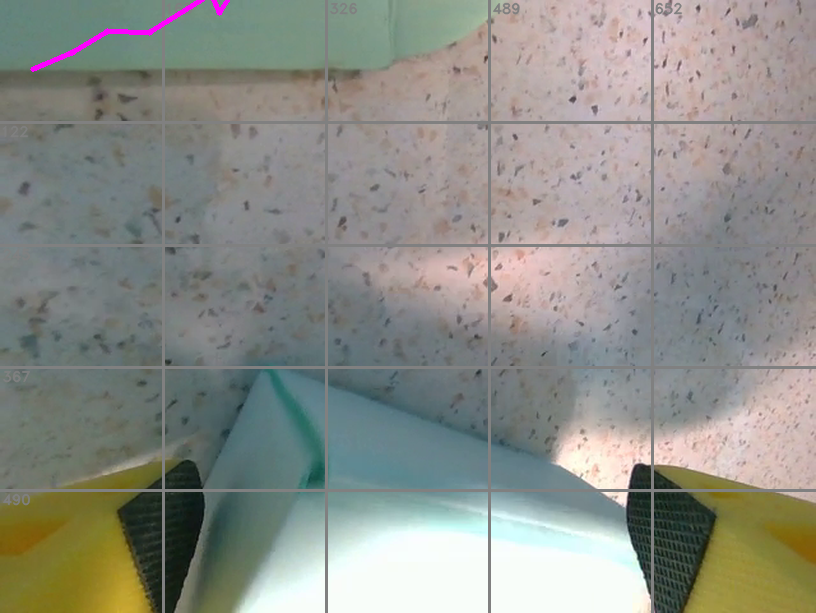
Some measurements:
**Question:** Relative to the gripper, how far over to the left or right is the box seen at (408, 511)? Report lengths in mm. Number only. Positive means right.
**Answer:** -1

